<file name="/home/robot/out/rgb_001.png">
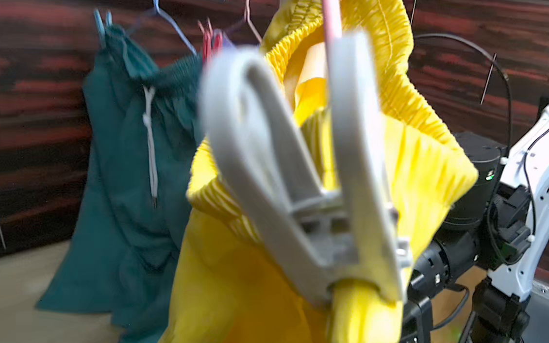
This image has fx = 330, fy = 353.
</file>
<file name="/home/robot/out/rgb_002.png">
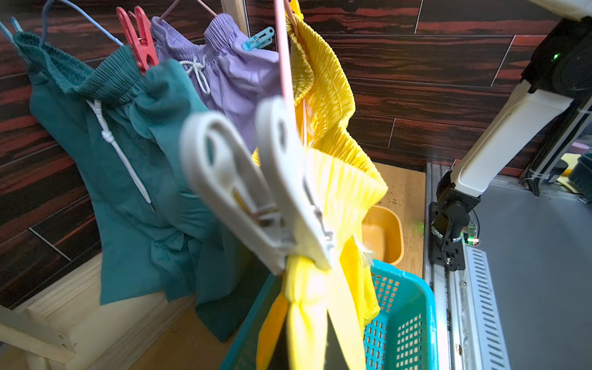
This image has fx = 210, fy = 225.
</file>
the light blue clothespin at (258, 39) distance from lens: 324 mm
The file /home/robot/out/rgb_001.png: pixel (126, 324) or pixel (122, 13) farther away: pixel (122, 13)
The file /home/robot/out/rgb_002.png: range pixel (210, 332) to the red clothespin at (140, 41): 434 mm
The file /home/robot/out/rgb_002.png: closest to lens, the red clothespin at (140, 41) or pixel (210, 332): the red clothespin at (140, 41)
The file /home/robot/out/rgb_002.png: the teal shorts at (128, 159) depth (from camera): 316 mm
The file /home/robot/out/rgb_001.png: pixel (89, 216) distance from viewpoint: 658 mm
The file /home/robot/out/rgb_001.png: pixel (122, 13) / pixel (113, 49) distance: 166 mm
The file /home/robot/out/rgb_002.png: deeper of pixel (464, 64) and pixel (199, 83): pixel (464, 64)
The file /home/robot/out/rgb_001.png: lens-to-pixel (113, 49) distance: 576 mm
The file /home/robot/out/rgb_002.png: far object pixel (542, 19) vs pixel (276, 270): pixel (542, 19)
